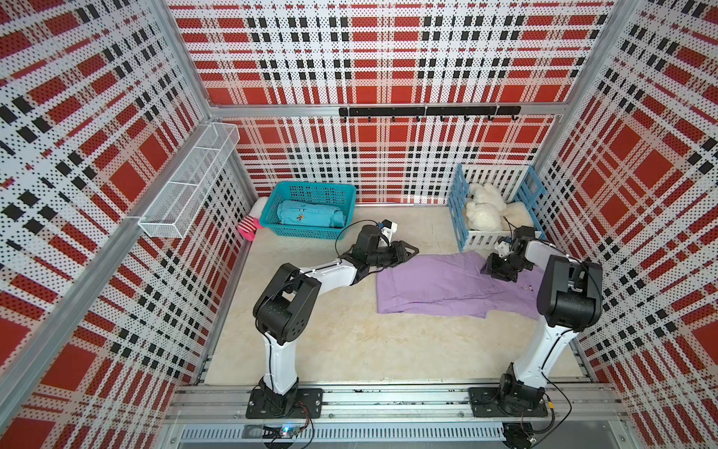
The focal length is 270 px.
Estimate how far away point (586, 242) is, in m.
0.868
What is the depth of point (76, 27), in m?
0.527
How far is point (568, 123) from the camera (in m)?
0.928
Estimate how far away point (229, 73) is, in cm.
83.9
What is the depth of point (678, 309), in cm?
60.5
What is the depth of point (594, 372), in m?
0.843
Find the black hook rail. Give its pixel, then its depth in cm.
(491, 111), 90.0 cm
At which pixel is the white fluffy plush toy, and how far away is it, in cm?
(486, 204), 101.8 cm
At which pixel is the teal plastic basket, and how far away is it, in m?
(315, 210), 1.097 m
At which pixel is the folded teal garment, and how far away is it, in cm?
(290, 213), 110.0 cm
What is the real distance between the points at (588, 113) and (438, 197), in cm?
59.5
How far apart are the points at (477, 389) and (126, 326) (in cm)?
89.2
